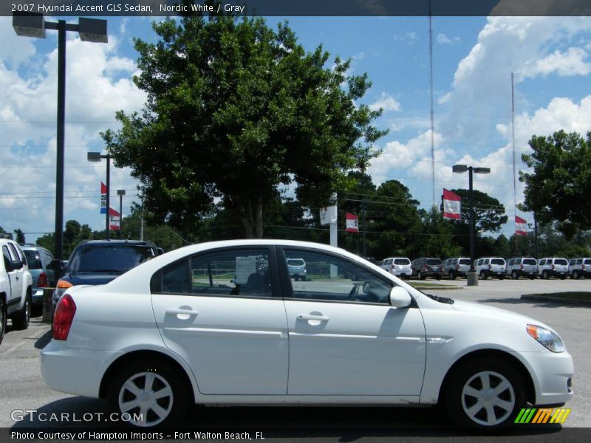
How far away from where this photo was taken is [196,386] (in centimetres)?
518

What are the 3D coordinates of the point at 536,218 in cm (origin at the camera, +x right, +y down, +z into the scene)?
(891, -12, 2253)

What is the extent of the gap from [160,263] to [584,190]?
59.1 ft

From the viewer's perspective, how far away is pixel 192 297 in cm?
534

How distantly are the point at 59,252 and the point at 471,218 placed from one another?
25363 mm

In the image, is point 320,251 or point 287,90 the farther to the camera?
point 287,90

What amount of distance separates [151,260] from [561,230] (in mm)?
20424

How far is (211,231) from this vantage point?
7594 cm

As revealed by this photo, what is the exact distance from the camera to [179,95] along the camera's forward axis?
15.4 meters

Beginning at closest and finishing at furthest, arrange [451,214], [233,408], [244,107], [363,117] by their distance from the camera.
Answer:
1. [233,408]
2. [244,107]
3. [363,117]
4. [451,214]

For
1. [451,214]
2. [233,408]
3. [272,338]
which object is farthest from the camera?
[451,214]

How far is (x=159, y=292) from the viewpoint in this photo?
5363 mm

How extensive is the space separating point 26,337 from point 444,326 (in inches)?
363

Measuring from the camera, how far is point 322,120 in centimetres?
1580

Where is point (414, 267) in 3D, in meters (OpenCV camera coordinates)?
(10.15, 3.95, 52.19)

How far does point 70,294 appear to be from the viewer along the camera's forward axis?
5.43 m

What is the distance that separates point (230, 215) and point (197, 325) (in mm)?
15683

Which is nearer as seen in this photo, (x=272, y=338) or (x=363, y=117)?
(x=272, y=338)

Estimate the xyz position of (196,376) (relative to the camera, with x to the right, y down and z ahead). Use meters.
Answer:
(-0.84, 1.32, 5.17)

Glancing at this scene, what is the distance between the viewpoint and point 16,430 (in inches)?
216

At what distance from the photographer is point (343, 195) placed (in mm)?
19734

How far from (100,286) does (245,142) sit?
967 cm

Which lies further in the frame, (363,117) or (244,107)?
(363,117)
